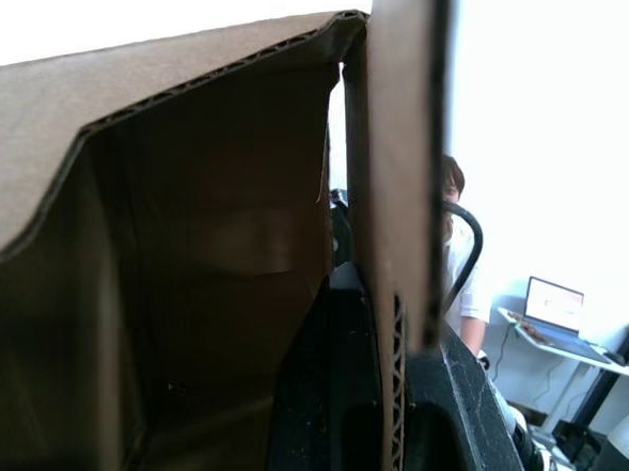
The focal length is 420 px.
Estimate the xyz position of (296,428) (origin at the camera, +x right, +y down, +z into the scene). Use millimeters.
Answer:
(-3, 27, 58)

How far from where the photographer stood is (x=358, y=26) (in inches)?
2.60

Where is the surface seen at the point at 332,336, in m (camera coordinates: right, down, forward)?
(0.003, 0.016, 0.067)

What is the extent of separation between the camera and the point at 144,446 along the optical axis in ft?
0.41

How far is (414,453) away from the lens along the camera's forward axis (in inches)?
2.43

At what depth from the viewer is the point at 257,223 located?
0.14 meters

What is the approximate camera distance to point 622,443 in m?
0.32

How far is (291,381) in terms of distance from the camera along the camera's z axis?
0.07 m

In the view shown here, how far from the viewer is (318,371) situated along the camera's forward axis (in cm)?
6.6

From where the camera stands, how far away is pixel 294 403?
6.2 cm

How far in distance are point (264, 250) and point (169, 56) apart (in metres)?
0.10

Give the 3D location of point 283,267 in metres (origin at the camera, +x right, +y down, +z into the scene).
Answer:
(-0.011, 0.012, 0.153)

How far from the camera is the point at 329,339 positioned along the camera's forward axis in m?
0.07

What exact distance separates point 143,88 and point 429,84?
36 millimetres
